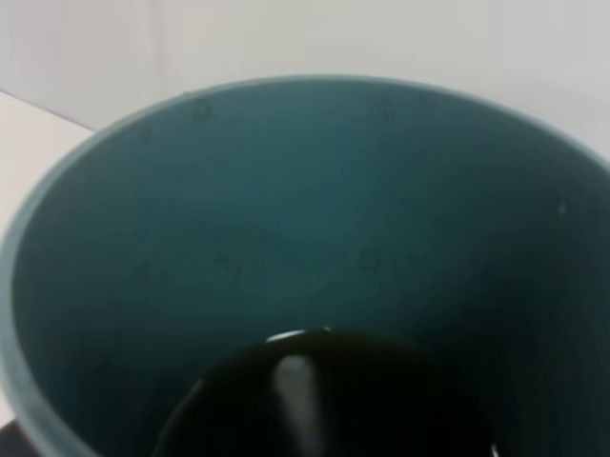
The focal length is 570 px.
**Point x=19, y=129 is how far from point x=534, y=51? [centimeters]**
53.9 cm

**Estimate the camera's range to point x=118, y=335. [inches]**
4.5 in

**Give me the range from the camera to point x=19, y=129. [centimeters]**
62.9 cm

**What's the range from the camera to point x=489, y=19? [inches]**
12.0 in

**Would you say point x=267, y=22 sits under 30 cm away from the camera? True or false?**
False

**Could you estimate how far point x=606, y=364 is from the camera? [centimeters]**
9.5 cm

